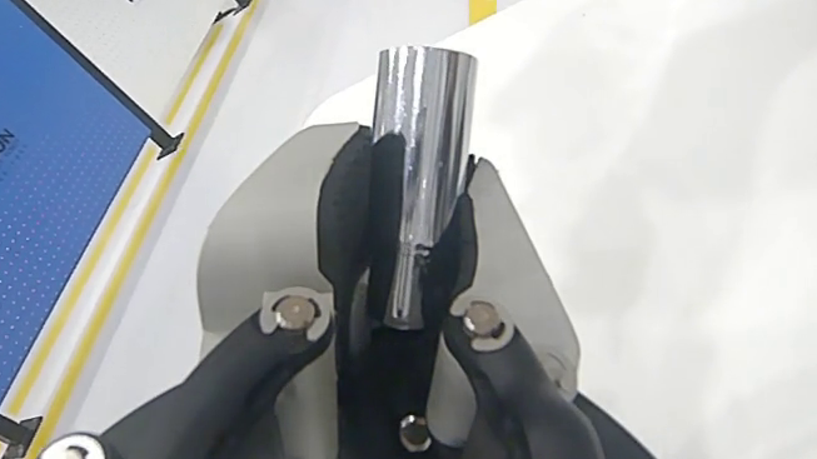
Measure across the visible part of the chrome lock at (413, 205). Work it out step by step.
Actual size ≈ 5.1 cm
Edges: (400, 329), (430, 46)
Apparent size = √((430 − 400)² + (329 − 46)²) = 285 px
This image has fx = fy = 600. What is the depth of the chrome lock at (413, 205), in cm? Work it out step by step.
Distance from the camera = focal length × actual size ÷ apparent size = 600 × 5.1 ÷ 285 = 10.7 cm
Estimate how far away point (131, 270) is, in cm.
238.3
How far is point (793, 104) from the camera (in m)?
0.40
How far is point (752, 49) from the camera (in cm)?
44.8
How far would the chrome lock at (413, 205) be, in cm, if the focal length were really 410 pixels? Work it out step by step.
Distance from the camera = focal length × actual size ÷ apparent size = 410 × 5.1 ÷ 285 = 7.3 cm
